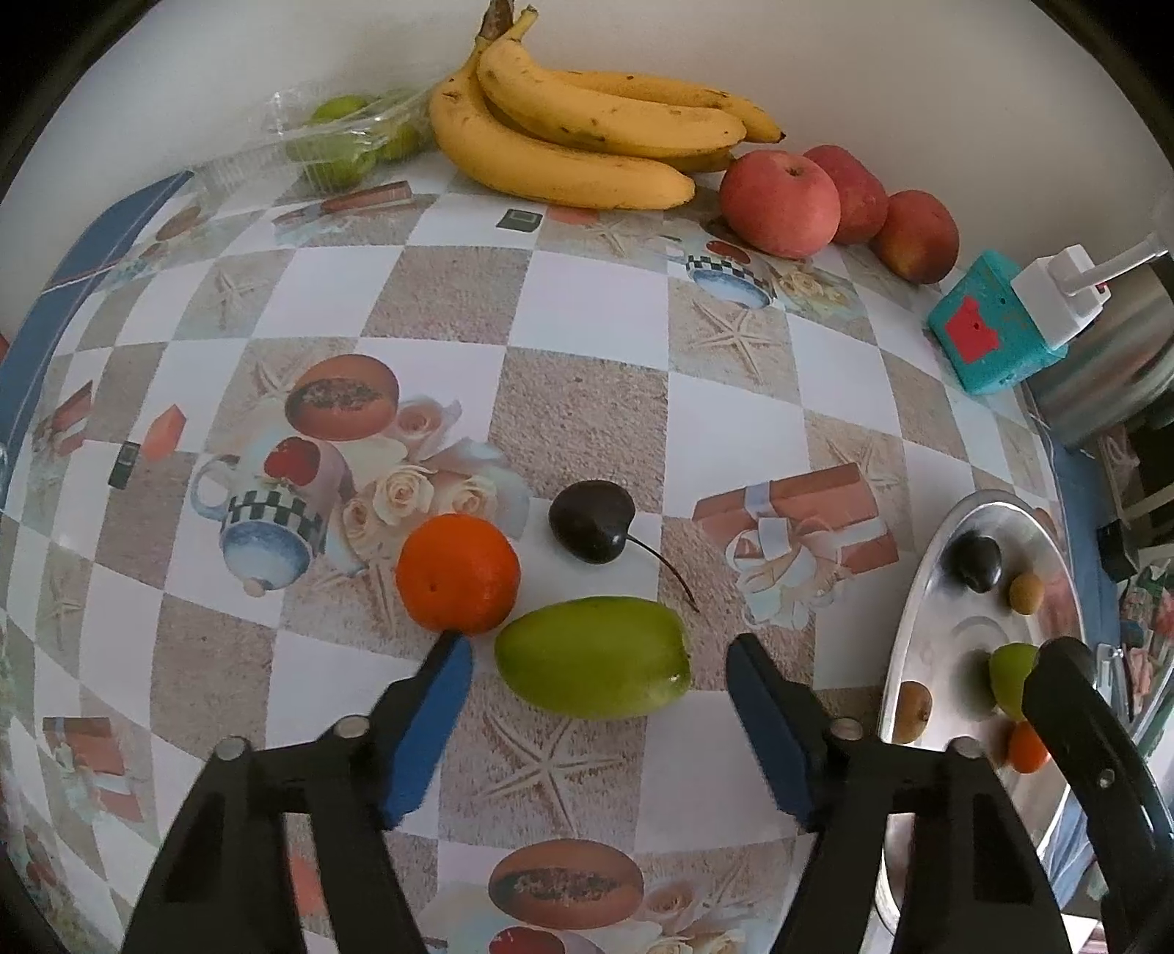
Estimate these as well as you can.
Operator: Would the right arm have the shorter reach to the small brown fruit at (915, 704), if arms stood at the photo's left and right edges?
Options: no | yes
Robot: yes
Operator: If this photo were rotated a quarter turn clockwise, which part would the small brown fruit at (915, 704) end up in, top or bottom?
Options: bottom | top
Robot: bottom
